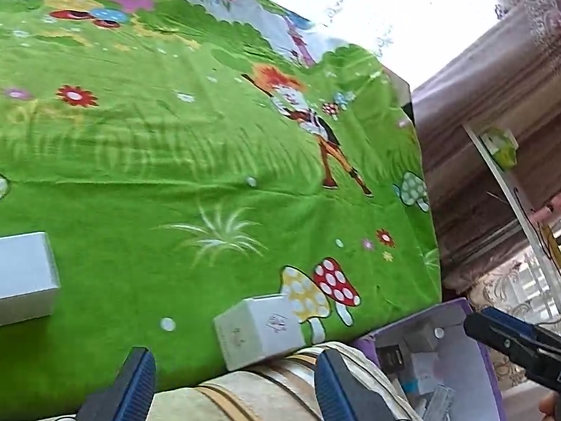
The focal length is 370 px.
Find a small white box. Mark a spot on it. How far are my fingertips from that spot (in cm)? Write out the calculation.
Where the fingertips would meet: pixel (232, 355), depth ≈ 13.1 cm
Small white box: pixel (261, 327), depth ≈ 23.6 cm
Forward = object depth − fingertip depth = 23.6 − 13.1 = 10.5 cm
Right of the fingertips ≈ 1.8 cm
Down from the fingertips ≈ 0.9 cm
Total distance = √(forward² + right² + down²) = √(10.5² + 1.8² + 0.9²) = 10.7 cm
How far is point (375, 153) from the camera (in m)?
0.539
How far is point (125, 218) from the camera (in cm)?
27.2
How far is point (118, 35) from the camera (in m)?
0.390
